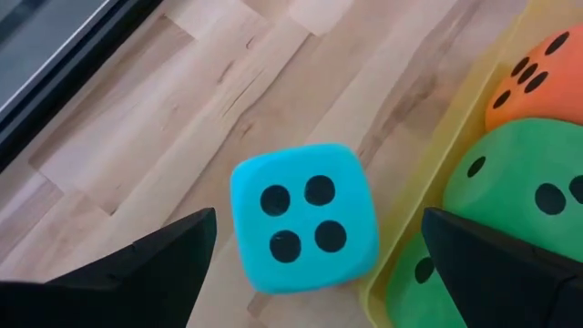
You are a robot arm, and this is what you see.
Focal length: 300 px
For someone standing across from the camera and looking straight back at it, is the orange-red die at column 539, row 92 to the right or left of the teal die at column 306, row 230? Left
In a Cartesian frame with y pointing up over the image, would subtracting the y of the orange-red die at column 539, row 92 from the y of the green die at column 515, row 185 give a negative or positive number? Negative
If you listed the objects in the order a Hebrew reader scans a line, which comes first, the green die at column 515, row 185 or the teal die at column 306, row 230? The green die
